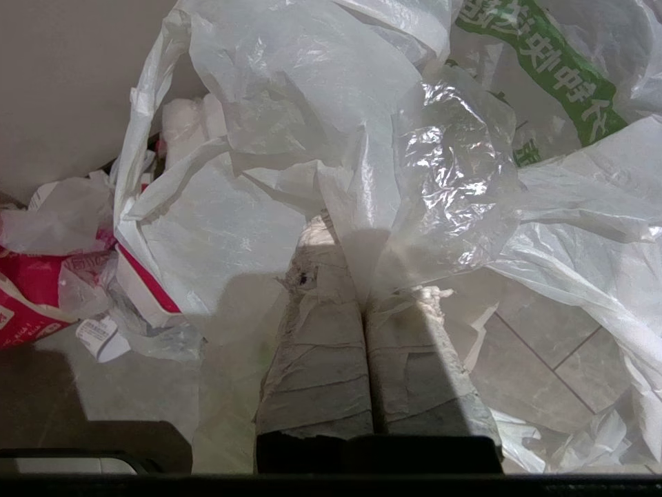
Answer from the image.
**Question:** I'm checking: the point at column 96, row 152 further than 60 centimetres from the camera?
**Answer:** yes

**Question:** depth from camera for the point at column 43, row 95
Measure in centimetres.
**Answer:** about 68.5 centimetres

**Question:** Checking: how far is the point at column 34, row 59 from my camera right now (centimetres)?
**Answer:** about 63.9 centimetres

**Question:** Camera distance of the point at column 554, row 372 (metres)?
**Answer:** about 0.714 metres

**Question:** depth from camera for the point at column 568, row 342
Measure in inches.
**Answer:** about 28.9 inches

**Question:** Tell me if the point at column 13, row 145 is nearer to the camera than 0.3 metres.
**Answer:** no

